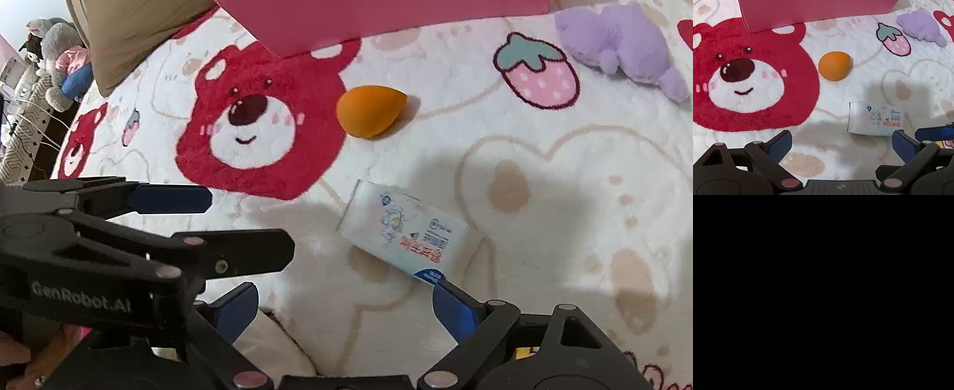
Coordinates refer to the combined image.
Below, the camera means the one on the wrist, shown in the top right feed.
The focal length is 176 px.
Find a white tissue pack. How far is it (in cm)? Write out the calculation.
Pixel: (876, 120)
Endpoints: (874, 135), (877, 104)
Size in the image = sqrt((877 - 874)^2 + (135 - 104)^2) = 31 px
Physical size: about 4.2 cm
Distance from the camera = focal length * physical size / size in the image = 176 * 4.2 / 31 = 23.8 cm
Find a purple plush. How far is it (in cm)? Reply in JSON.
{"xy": [920, 26], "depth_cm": 30.4}
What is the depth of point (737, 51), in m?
0.229
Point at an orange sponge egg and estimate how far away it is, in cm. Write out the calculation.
Pixel: (835, 66)
Endpoints: (835, 51), (835, 81)
Size in the image = 81 - 51 = 30 px
Physical size: about 4.2 cm
Distance from the camera = focal length * physical size / size in the image = 176 * 4.2 / 30 = 24.6 cm
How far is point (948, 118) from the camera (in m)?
0.274
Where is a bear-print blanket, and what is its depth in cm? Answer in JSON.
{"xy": [745, 79], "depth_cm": 22.0}
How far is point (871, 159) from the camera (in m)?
0.216
